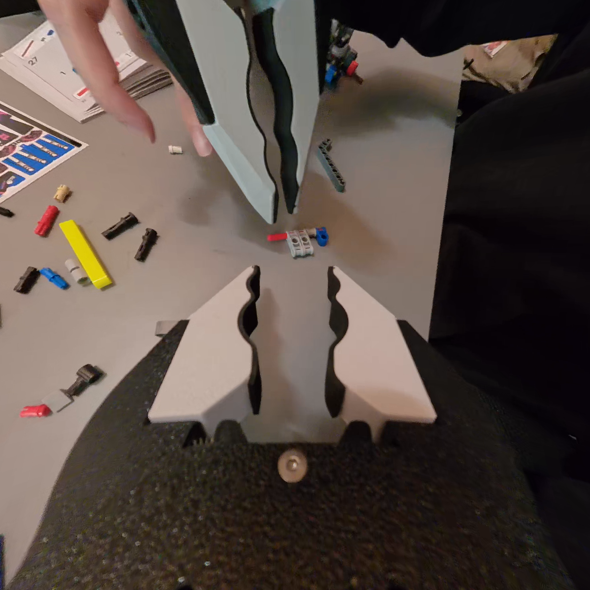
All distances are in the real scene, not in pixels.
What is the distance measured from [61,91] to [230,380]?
0.306 metres

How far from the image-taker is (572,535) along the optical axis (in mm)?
153

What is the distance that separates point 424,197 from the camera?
0.251 meters

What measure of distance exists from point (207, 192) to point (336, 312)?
0.532 ft

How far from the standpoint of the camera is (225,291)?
4.41 inches

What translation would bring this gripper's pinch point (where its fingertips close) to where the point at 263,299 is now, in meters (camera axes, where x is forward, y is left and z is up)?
(0.021, 0.022, -0.017)

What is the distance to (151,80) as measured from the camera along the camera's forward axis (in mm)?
236

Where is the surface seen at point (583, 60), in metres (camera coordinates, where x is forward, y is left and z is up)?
(0.182, -0.212, 0.173)

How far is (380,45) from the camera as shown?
0.384m

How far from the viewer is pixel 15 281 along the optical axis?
148 mm

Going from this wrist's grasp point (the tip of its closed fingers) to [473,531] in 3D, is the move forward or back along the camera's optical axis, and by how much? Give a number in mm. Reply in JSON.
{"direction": "back", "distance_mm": 111}

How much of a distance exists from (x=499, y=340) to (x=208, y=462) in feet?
0.801

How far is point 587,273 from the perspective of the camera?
147 millimetres

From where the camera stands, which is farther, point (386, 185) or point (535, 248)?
point (386, 185)

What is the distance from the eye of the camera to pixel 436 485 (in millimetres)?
47

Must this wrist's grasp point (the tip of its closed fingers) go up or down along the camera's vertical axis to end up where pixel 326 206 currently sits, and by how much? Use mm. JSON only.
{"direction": "up", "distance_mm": 64}

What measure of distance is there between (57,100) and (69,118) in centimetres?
2.2

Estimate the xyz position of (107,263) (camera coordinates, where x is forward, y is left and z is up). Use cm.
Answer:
(16.3, 12.3, 2.1)

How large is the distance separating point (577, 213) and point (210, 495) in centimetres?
23.2

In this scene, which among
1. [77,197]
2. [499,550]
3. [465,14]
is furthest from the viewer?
[465,14]

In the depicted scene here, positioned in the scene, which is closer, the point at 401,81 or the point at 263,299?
the point at 263,299

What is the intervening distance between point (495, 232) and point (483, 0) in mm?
196

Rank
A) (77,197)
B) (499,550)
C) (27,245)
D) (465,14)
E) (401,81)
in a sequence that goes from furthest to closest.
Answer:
(401,81) > (465,14) > (77,197) > (27,245) > (499,550)

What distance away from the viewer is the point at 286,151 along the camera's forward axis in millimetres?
149

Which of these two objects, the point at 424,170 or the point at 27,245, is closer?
the point at 27,245

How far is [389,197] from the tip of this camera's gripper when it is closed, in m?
0.151

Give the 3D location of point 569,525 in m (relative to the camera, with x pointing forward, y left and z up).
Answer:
(0.156, -0.173, -0.145)
